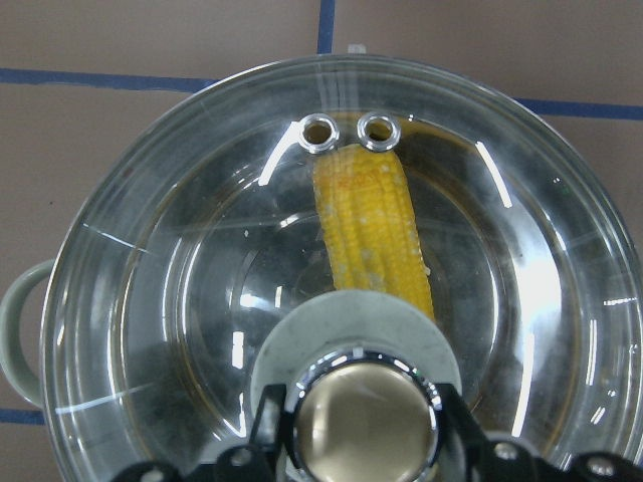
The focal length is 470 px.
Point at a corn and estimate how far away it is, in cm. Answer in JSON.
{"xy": [363, 198], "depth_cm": 22.6}
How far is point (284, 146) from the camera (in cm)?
23.3
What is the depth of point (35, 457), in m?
0.33
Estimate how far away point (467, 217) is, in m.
0.27
